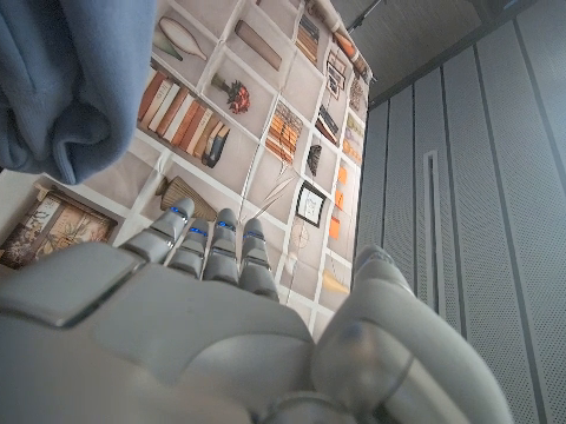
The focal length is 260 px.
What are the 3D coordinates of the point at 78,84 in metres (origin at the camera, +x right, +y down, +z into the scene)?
(-0.139, -0.080, 0.169)

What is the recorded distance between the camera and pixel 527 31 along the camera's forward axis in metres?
1.62

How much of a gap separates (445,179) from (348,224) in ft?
3.33

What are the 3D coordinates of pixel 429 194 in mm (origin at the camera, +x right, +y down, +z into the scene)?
(853, -91, 1601)

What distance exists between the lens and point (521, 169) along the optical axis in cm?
131.1

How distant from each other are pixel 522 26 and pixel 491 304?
5.072ft

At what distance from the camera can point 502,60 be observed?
5.427 ft

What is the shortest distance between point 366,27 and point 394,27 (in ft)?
0.64

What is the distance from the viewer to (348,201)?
0.91 metres

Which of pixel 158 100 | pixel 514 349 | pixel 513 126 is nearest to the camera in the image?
pixel 158 100

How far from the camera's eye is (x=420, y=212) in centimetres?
158.4

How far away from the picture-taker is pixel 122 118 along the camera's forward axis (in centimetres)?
17.8

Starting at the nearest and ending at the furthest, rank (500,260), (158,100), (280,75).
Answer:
(158,100)
(280,75)
(500,260)

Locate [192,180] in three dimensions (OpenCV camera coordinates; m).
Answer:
(-0.202, -0.064, 0.570)

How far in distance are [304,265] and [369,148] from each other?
1.69 meters

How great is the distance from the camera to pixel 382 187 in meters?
1.89

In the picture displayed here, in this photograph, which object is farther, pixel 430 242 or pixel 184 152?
pixel 430 242

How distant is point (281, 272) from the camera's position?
0.67 metres

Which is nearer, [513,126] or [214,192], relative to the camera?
[214,192]

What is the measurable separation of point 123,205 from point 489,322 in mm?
1386

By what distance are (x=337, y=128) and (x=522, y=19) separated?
5.266 feet

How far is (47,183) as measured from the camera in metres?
0.41

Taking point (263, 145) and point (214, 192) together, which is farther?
point (263, 145)
